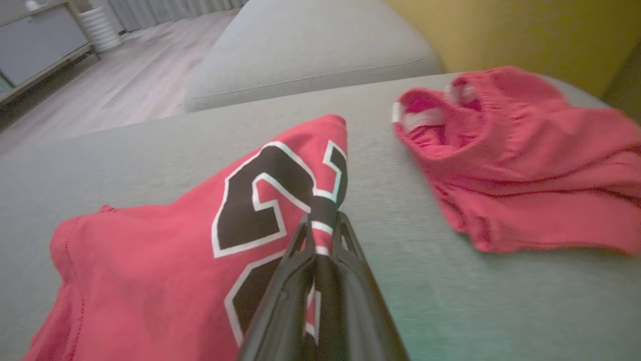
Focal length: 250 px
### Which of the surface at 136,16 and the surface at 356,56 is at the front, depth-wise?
the surface at 356,56

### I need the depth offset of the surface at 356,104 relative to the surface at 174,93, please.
-1112 mm

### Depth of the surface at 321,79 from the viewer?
469 mm

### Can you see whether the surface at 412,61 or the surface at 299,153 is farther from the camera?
the surface at 412,61

